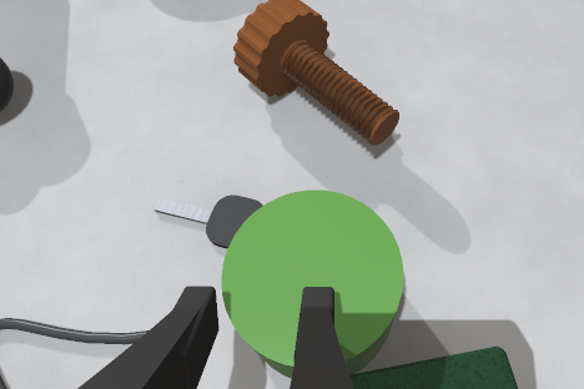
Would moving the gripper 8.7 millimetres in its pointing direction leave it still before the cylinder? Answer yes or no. yes
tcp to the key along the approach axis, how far approx. 71 millimetres
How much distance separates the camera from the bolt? approx. 228 millimetres
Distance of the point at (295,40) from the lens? approx. 231 millimetres
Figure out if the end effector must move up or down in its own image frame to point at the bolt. up
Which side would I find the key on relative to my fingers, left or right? left
